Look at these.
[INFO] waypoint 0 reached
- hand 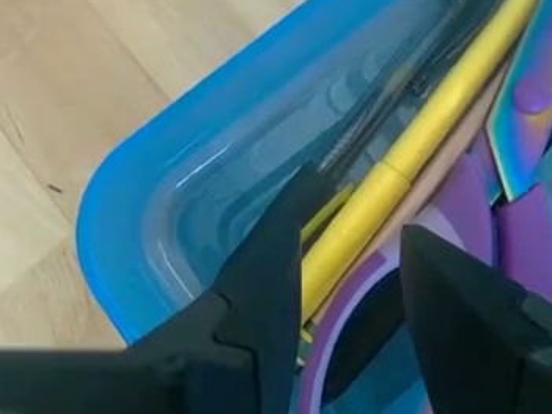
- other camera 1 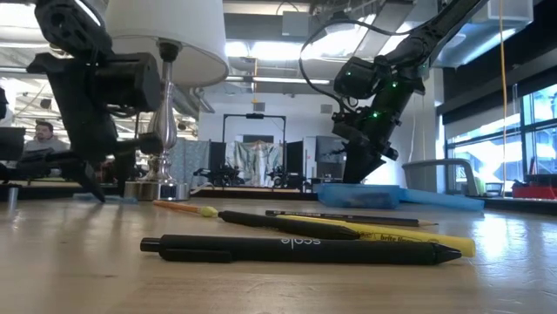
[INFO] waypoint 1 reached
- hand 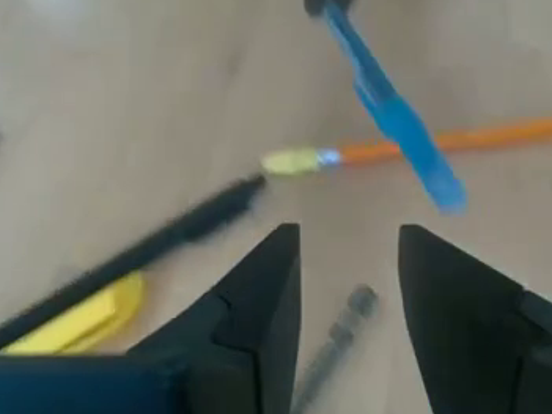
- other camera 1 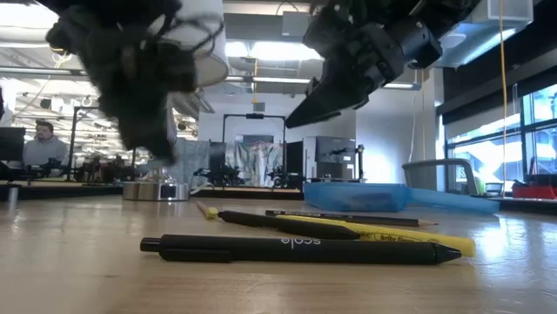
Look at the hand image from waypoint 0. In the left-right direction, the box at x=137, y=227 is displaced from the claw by 5.6 centimeters to the left.
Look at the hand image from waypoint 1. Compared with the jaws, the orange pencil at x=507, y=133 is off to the right.
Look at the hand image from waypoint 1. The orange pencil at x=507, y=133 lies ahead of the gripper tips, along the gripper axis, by 13.6 centimeters.
